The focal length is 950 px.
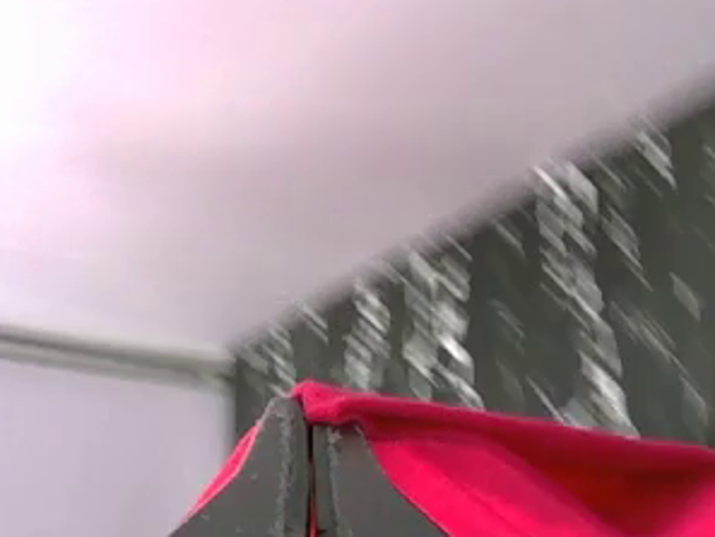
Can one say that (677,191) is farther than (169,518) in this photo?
No

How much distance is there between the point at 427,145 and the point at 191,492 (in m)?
0.56

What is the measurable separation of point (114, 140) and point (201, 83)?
93mm

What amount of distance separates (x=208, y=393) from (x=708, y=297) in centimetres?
65.8

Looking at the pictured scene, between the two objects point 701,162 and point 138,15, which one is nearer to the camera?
point 138,15

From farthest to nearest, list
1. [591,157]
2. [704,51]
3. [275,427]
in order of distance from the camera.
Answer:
[591,157]
[704,51]
[275,427]

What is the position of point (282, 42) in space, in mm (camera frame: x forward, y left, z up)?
(553, 44, 131)

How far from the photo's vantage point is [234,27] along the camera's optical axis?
538 millimetres

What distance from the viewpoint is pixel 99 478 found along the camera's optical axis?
1.00 m

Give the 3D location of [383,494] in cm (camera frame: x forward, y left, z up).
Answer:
(10.3, -0.3, -2.5)

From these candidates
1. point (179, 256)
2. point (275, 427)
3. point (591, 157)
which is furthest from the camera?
point (179, 256)

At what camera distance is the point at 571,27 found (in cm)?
55.6

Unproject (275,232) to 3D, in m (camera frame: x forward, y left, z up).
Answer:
(0.791, 0.069, 0.030)

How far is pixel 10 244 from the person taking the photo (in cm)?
78.7

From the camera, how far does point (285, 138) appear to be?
2.144ft

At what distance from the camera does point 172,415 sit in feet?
3.51

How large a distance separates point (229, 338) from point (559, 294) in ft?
1.46

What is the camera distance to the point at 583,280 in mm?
679

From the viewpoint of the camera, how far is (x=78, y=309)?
3.056 feet

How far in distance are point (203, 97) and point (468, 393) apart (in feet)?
1.04

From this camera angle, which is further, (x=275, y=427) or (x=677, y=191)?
(x=677, y=191)

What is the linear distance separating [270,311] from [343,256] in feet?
0.51

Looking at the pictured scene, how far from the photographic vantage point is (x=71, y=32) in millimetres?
535
